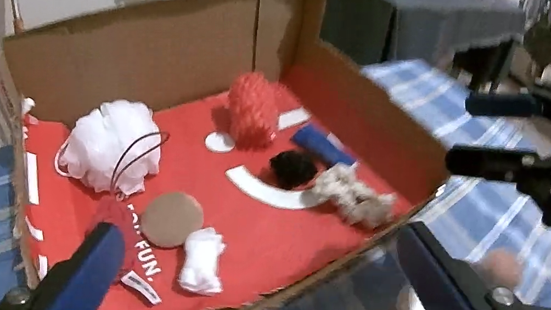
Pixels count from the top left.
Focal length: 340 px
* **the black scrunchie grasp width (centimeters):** 4.8
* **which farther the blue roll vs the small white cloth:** blue roll
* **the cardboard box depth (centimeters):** 34.0
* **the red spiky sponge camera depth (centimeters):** 34.0
